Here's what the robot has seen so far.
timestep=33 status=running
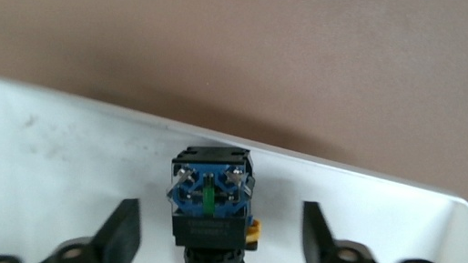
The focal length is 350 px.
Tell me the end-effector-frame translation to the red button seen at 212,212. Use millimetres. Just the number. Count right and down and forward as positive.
[-5, -2, -3]
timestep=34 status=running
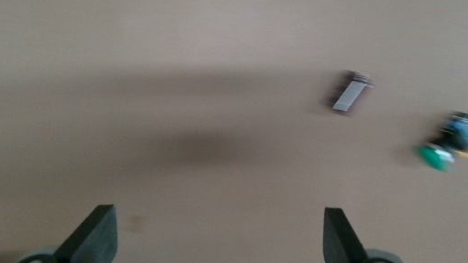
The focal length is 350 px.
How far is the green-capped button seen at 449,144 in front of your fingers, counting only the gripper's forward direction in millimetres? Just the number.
274
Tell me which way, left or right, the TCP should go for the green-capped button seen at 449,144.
right
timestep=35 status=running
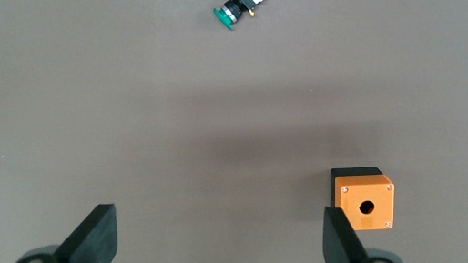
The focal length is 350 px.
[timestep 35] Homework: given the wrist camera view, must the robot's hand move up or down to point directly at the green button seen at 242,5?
up
